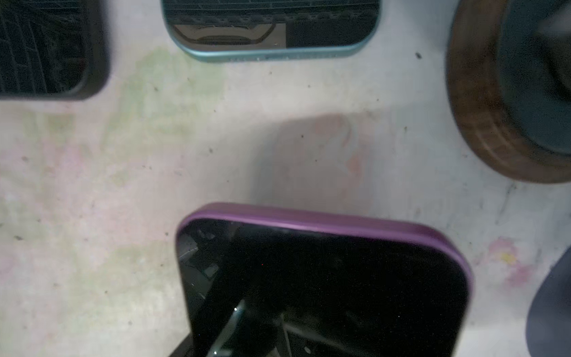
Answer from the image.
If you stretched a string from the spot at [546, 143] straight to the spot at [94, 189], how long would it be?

Around 17.1 centimeters.

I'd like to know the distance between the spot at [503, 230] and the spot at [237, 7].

Around 13.5 centimeters.

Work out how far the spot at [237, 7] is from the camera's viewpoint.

Around 7.9 centimeters.

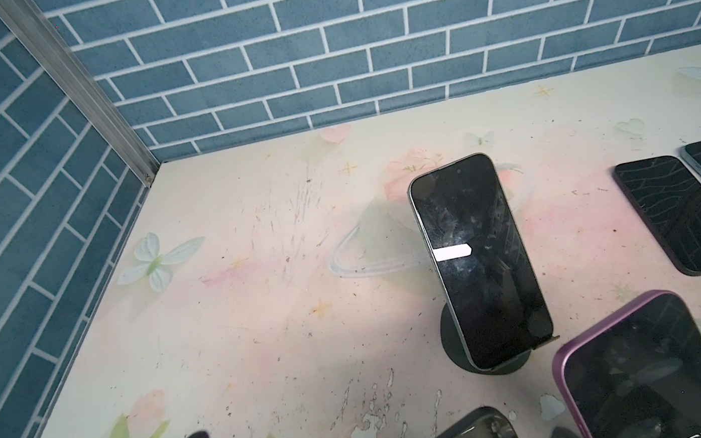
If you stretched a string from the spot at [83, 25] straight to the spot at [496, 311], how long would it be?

Around 64.7 centimeters.

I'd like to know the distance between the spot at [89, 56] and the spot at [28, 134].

Around 14.5 centimeters.

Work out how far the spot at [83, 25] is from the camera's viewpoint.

Around 53.2 centimeters.

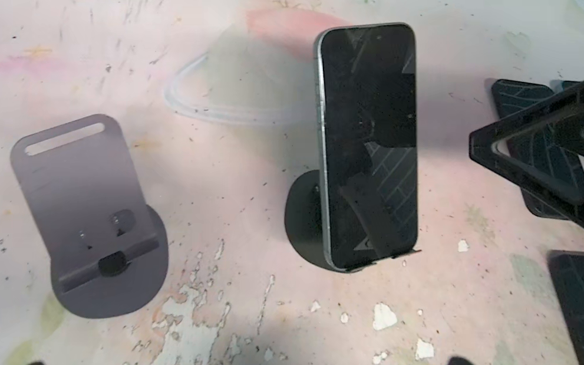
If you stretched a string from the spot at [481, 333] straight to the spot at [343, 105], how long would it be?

Around 21.5 centimeters.

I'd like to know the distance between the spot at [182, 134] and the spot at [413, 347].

Around 24.5 centimeters.

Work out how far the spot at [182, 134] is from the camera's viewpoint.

Around 34.4 centimeters.

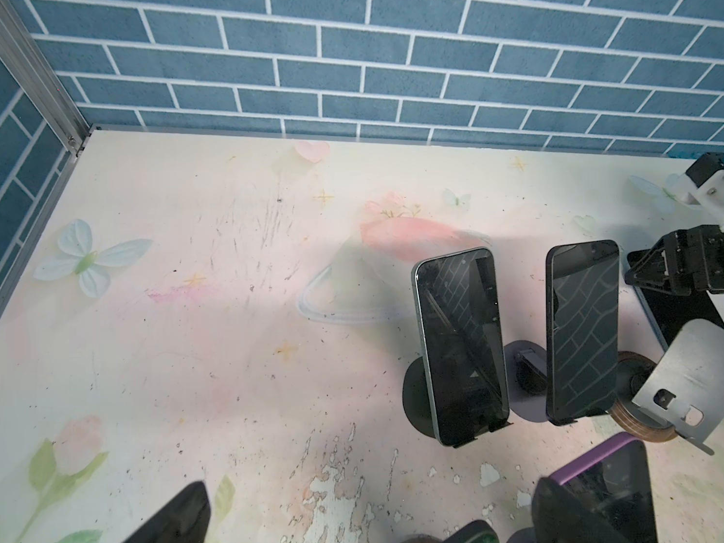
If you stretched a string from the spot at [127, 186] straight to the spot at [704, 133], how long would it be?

Around 96.7 centimeters.

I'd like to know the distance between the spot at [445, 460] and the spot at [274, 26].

Around 53.2 centimeters.

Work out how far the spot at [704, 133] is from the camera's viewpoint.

Around 61.8 centimeters.

